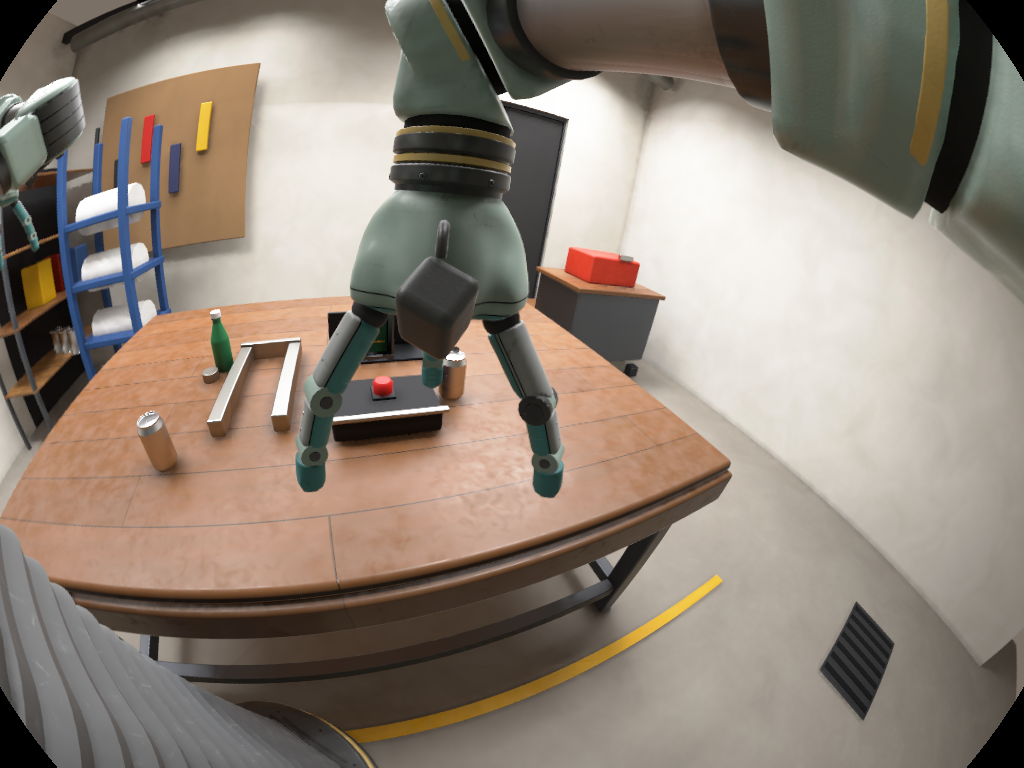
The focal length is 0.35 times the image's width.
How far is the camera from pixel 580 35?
6.4 cm

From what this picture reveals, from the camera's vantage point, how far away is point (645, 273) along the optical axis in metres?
3.55

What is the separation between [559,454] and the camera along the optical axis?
0.656ft

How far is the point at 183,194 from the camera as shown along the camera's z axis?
65.10 inches

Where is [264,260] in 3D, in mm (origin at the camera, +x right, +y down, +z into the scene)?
(-2062, -1029, 2371)

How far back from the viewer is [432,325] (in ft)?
0.29

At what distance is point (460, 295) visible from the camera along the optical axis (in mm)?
90

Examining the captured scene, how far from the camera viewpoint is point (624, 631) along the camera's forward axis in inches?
45.18

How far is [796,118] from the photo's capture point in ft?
0.12

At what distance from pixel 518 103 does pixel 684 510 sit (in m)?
3.37

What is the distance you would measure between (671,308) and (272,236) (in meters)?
3.72

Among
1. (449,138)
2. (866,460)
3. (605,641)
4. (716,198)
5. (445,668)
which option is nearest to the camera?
(449,138)

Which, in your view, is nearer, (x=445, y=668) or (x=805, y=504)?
(x=445, y=668)

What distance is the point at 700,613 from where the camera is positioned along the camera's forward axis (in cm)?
121.3

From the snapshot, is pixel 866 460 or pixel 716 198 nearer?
pixel 866 460

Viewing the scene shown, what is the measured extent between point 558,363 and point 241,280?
2.82 meters

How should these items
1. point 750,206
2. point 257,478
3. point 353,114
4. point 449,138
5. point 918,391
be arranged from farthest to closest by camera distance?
point 750,206 > point 353,114 > point 918,391 > point 257,478 > point 449,138

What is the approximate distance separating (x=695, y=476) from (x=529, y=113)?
3379mm

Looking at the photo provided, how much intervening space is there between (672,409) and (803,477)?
4.259ft

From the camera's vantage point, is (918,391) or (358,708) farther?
(918,391)

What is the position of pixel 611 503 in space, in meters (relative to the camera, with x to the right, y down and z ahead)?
(0.194, 0.233, 0.656)

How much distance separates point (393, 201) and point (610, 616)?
1551mm

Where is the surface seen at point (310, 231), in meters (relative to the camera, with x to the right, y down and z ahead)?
(-1.657, -1.254, 2.445)
